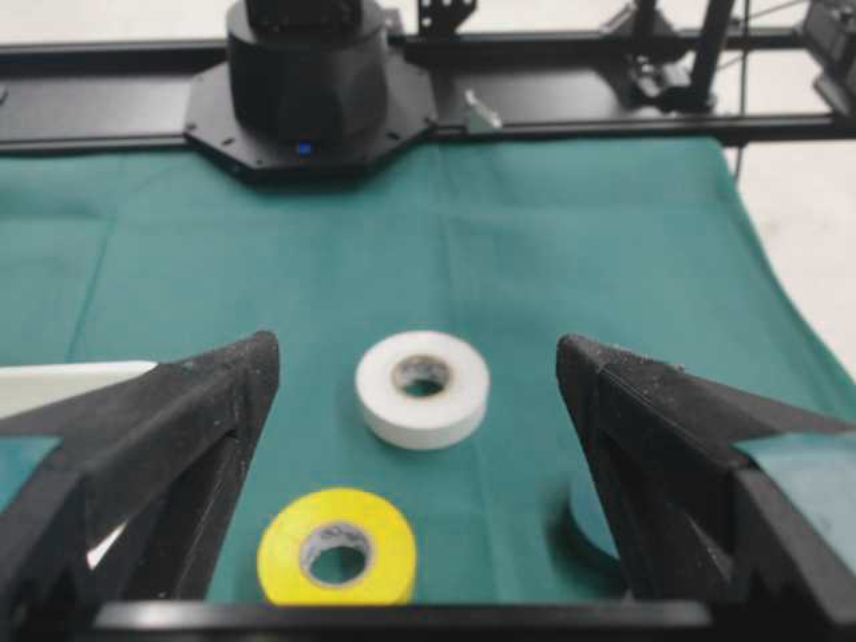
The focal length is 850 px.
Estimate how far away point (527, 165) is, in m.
0.697
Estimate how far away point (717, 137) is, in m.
0.737
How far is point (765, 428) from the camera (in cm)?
10.2
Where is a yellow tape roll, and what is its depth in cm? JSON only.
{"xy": [325, 520], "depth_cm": 42.1}
